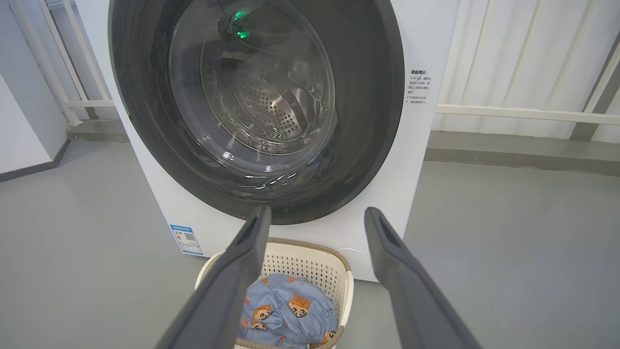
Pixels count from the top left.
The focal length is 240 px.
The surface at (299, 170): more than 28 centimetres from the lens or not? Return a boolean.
True
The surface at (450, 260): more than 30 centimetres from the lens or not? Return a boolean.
True
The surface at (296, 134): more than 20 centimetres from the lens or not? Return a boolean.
True
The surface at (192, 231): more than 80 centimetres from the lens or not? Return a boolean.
False
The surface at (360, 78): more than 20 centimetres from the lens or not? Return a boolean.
True
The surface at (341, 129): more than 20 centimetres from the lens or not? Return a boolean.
True
